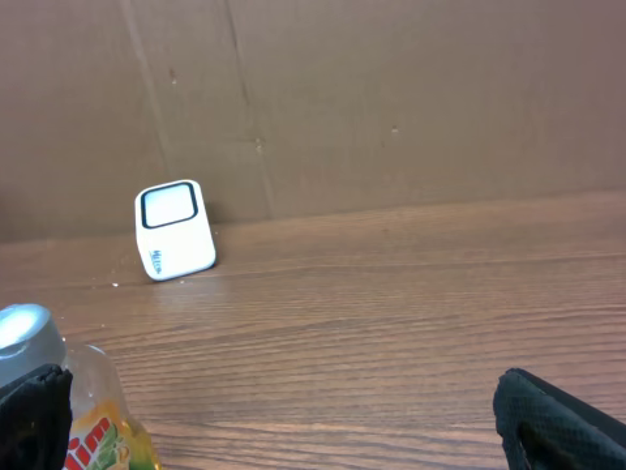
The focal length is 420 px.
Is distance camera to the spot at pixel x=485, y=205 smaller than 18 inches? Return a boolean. False
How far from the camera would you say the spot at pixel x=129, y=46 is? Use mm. 568 millimetres.
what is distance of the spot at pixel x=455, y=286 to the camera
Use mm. 435 millimetres.
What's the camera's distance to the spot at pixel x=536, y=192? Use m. 0.598 metres.
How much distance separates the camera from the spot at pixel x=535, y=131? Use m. 0.562 metres.
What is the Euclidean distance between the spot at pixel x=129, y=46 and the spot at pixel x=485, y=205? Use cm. 53.9 centimetres.
